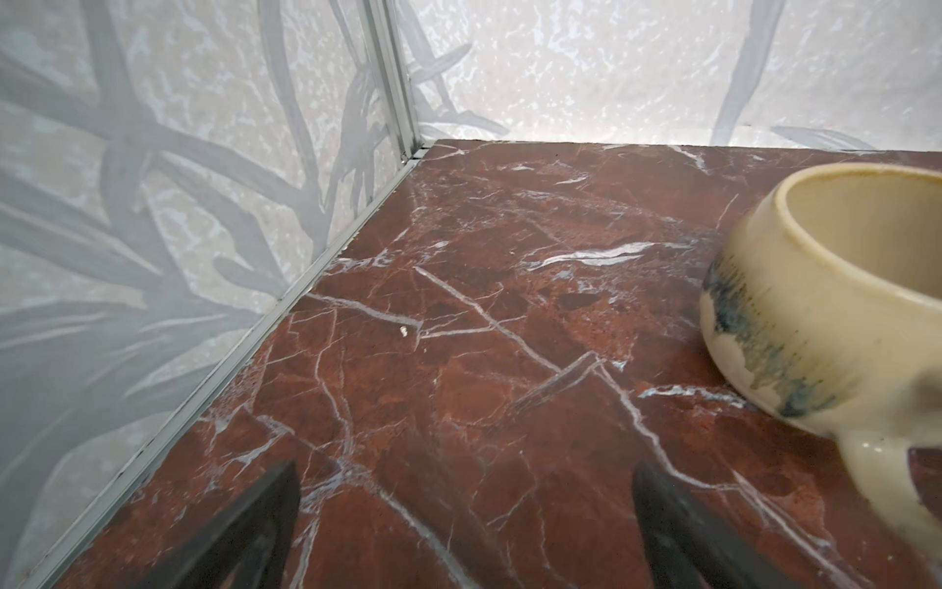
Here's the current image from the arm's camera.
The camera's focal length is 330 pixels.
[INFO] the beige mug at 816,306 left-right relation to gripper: Right
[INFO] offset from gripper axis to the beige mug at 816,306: 0.123 m right, 0.032 m up
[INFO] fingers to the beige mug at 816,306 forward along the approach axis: 0.038 m
